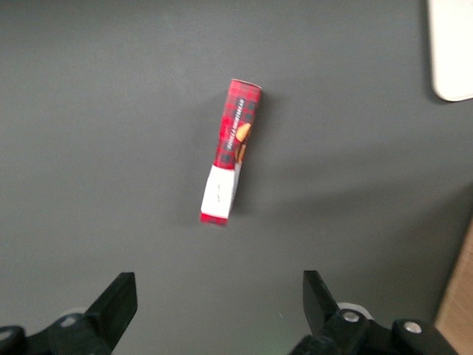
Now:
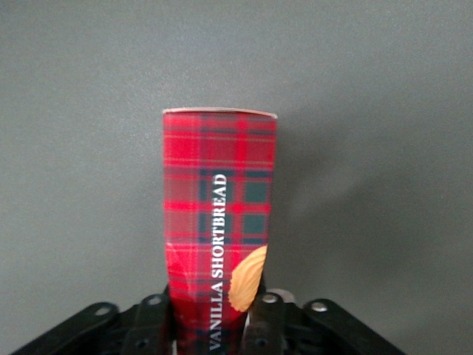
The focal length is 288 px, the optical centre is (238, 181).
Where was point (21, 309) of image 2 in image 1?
[137, 146]
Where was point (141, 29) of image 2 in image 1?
[225, 41]
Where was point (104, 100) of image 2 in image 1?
[201, 65]
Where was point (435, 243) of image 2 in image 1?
[319, 162]
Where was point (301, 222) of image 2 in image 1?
[268, 138]
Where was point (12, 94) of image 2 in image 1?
[164, 51]
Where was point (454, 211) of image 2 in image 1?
[330, 150]
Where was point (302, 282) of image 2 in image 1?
[262, 165]
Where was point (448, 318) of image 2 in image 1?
[317, 195]
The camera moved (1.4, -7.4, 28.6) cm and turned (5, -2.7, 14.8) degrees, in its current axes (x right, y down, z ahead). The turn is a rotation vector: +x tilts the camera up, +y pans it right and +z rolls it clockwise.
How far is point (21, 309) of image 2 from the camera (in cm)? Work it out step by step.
In image 1: (137, 146)
Lens distortion: small
With the camera's turn undone = (137, 146) rotated by (-5, 2.7, -14.8) degrees = (150, 196)
Shift in x = 150 - 21 = 129 px
Pixels from centre = 150 - 238 = -88 px
Depth = (focal length · move right - pixels from centre · move ahead) / shift = (288 · 1.4 - (-88) · 28.6) / 129 = (403.2 - (-2516.8)) / 129 = 2920 / 129 = 22.6 cm
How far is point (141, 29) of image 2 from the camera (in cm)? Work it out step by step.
In image 1: (225, 41)
Lens distortion: small
With the camera's turn undone = (225, 41) rotated by (-5, 2.7, -14.8) degrees = (208, 77)
Shift in x = 208 - 141 = 67 px
Pixels from centre = 208 - 238 = -30 px
Depth = (focal length · move right - pixels from centre · move ahead) / shift = (288 · 1.4 - (-30) · 28.6) / 67 = (403.2 - (-858)) / 67 = 1261.2 / 67 = 18.8 cm
